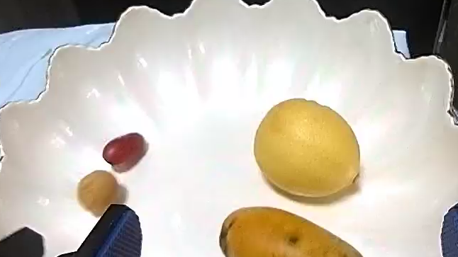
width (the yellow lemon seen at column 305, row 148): 6 cm.
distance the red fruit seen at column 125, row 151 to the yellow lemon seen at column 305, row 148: 12 cm.
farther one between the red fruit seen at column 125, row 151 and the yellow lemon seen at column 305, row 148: The red fruit.
